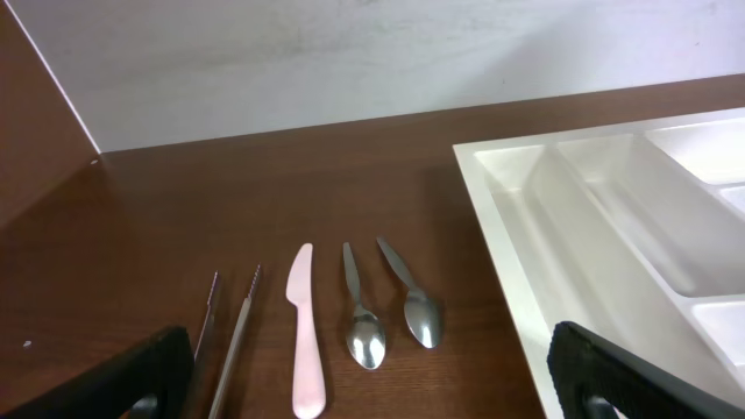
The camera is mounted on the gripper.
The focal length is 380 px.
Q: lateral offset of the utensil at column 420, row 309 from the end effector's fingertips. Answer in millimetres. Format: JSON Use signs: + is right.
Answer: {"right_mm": 36}
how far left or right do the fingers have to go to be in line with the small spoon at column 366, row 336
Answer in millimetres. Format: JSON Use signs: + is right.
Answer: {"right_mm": -5}
